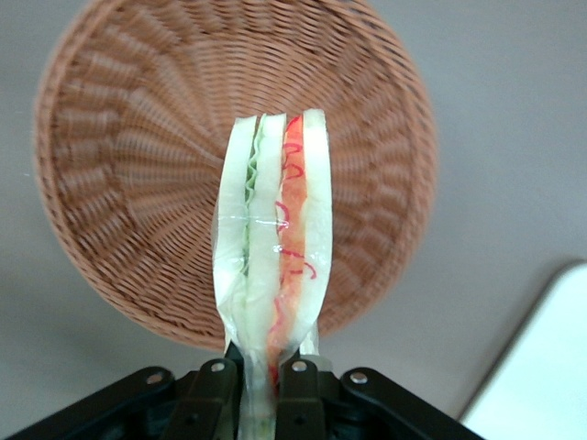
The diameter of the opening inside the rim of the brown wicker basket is 0.276 metres.
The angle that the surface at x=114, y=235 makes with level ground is 59 deg.
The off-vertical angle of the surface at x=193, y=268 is 82 deg.
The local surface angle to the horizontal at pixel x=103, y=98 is 59 deg.
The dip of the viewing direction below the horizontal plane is 74 deg.
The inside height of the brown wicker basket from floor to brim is 0.049 metres.
